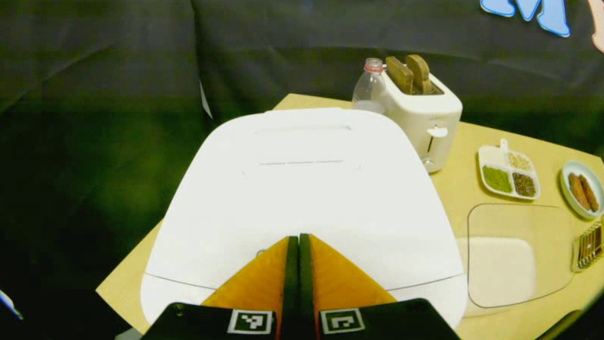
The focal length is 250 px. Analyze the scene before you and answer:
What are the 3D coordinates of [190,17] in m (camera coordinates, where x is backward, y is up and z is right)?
(-0.620, 0.587, -0.391)

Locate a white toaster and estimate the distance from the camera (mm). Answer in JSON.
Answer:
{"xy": [426, 113], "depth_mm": 352}

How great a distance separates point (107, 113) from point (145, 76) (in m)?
0.18

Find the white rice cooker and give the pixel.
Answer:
(305, 190)

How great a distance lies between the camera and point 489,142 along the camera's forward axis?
19.59 inches

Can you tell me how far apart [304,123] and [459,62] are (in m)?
0.58

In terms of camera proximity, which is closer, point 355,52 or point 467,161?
point 467,161

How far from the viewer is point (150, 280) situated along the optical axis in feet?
0.52

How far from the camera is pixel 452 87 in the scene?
23.56 inches

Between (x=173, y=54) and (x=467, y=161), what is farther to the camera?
(x=173, y=54)

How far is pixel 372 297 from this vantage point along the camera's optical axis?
0.307 ft

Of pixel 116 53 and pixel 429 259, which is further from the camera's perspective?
pixel 116 53

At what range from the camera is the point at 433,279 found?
0.15m

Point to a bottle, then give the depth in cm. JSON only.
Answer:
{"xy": [369, 85], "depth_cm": 39.2}

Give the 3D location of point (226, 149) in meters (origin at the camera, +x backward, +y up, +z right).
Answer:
(-0.277, 0.026, -0.089)

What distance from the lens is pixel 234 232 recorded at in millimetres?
206

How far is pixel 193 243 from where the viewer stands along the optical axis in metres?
0.19

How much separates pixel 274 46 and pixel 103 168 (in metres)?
0.71

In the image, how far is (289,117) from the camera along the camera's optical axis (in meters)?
0.32

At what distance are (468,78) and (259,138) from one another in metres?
0.67
